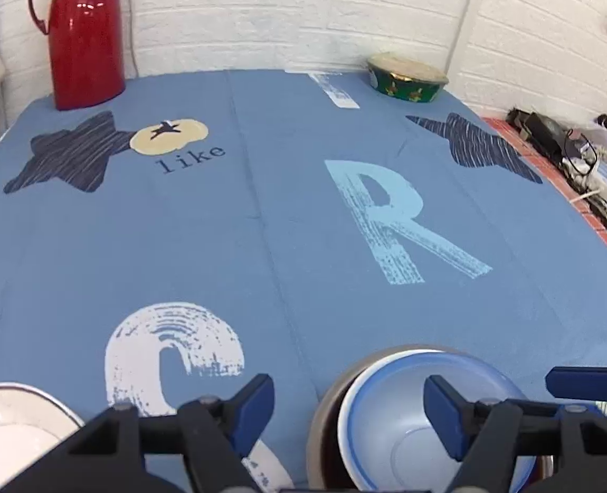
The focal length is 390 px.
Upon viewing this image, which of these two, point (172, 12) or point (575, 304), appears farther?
point (172, 12)

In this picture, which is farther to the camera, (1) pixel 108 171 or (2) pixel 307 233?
(1) pixel 108 171

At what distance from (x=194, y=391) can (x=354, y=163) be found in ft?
1.084

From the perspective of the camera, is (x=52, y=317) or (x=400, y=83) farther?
(x=400, y=83)

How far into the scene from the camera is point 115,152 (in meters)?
0.451

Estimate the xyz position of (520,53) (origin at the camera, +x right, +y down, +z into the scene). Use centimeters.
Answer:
(51.4, -49.9, 78.5)

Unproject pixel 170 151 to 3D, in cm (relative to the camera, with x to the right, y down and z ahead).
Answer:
(-16.5, -11.8, 45.7)

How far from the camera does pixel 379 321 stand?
29.8 cm

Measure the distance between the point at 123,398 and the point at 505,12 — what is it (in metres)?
0.987

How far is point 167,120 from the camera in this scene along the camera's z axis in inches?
20.64

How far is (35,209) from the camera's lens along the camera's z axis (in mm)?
361

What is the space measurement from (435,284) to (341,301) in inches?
3.55

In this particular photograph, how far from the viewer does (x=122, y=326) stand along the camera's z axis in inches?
10.68

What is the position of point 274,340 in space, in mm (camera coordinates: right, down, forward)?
(-21, 67, 277)

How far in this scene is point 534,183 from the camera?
0.511m

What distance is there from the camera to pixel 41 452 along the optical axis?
16.6 centimetres

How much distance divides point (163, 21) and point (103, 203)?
1.457 feet

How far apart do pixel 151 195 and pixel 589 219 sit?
0.745 meters

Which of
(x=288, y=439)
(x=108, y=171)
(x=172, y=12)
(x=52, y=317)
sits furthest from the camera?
(x=172, y=12)

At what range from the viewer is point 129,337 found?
10.45 inches

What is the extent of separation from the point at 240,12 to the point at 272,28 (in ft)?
0.238

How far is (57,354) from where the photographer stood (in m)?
0.245

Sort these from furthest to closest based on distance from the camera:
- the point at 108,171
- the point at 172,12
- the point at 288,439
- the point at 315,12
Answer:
1. the point at 315,12
2. the point at 172,12
3. the point at 108,171
4. the point at 288,439
